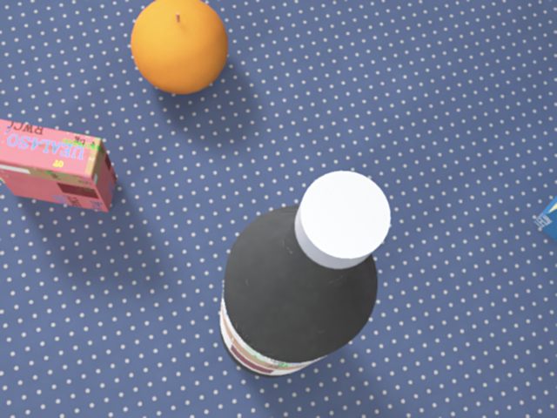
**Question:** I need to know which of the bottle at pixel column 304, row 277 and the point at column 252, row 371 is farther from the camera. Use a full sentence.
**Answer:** Of the bottle at pixel column 304, row 277 and the point at column 252, row 371, the more distant from the viewpoint is the point at column 252, row 371.

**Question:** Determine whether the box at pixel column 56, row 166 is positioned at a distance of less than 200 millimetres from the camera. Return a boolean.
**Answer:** False

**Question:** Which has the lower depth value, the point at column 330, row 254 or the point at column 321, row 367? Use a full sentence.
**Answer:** The nearer to the camera, of the point at column 330, row 254 and the point at column 321, row 367, is the point at column 330, row 254.

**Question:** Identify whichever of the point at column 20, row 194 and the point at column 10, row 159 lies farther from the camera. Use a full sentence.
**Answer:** Of the point at column 20, row 194 and the point at column 10, row 159, the camera is farther from the point at column 20, row 194.

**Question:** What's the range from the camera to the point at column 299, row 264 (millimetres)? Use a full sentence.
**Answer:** The distance from the camera to the point at column 299, row 264 is 258 millimetres.

